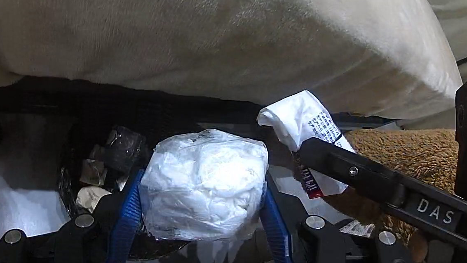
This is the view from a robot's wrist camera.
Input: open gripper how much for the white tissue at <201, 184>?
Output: 4.9 centimeters
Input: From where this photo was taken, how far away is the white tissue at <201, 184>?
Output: 8.8 centimeters
